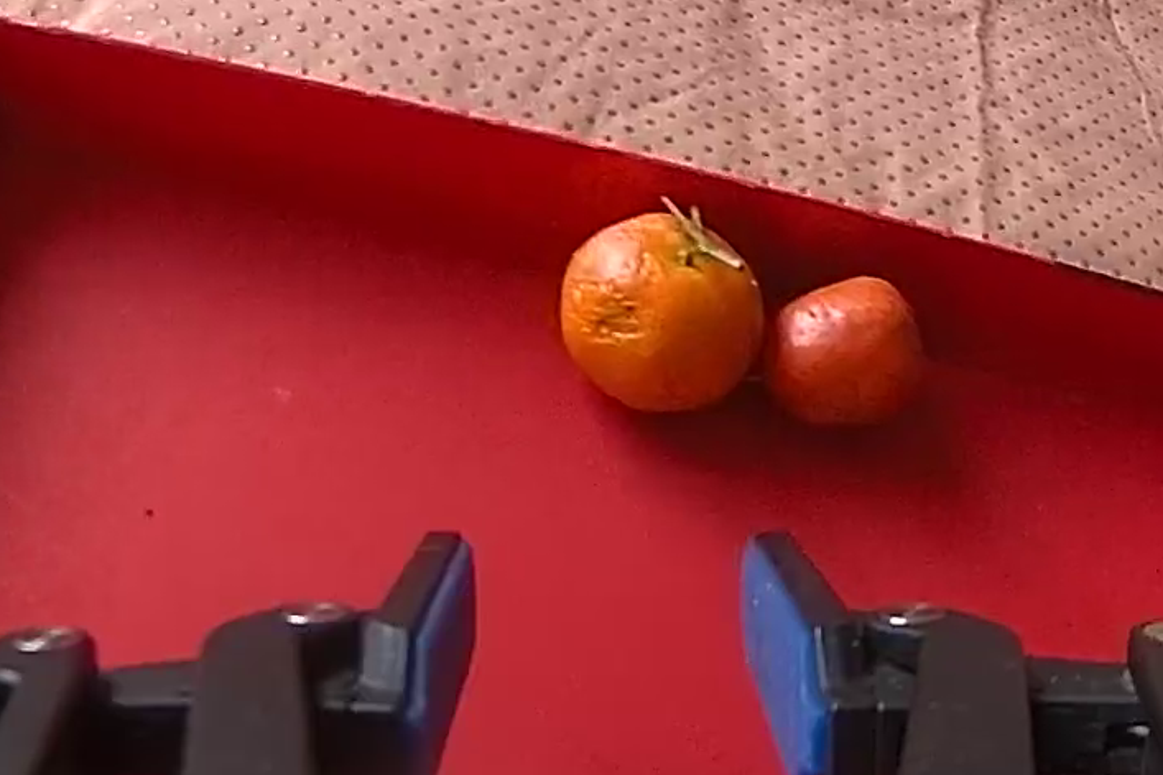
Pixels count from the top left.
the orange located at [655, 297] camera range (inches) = 9
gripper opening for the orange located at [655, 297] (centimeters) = 4
